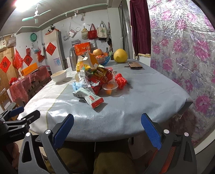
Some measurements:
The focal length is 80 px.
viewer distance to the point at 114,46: 224 cm
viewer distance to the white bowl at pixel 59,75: 43 cm
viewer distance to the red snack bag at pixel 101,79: 30 cm
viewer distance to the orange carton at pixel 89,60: 27 cm
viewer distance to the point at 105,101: 27 cm
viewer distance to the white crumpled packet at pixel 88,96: 23 cm
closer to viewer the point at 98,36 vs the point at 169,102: the point at 169,102
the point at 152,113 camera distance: 20 cm
